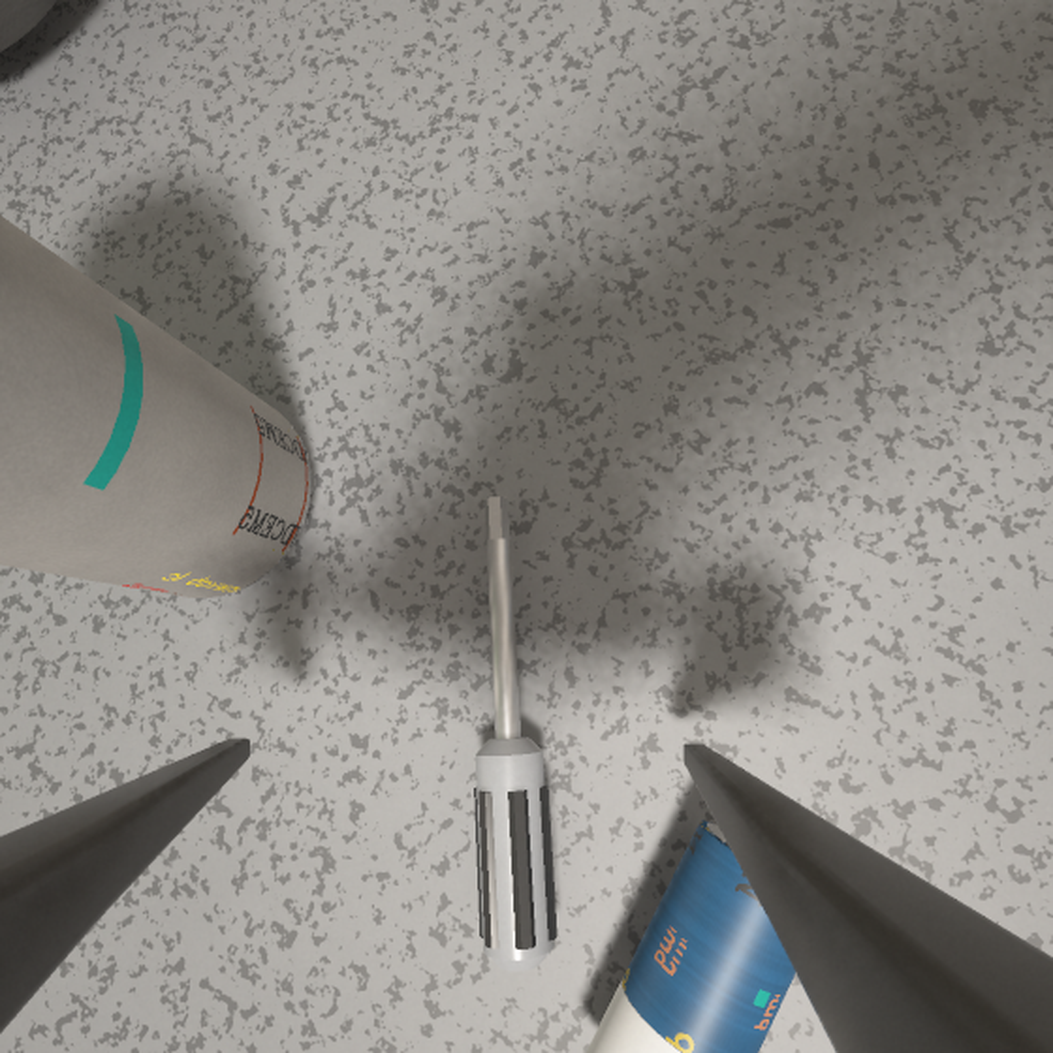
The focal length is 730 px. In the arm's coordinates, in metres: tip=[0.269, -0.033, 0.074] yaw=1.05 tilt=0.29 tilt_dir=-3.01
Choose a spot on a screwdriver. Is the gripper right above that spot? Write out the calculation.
Screwdriver: pixel (510, 792)
Where the gripper would land: (486, 743)
Error right in the picture: about 0.006 m
Error up in the picture: about -0.009 m
Picture right, in the arm's axes = (cos(yaw), sin(yaw)) = (cos(1.05), sin(1.05)) = (0.498, 0.867)
Picture up, in the arm's axes = (-sin(yaw), cos(yaw)) = (-0.867, 0.498)
Move = error right * picture right + error up * picture up = 0.006 * (0.498, 0.867) + (-0.009) * (-0.867, 0.498) = (0.011, 0.001) m
New position = tip + move = (0.269, -0.033) + (0.011, 0.001) = (0.280, -0.032) m
Distance to move = sqrt(0.011^2 + 0.001^2) = 0.011 m
Lined up (within 0.02 m)? 0.011 < 0.02, so yes
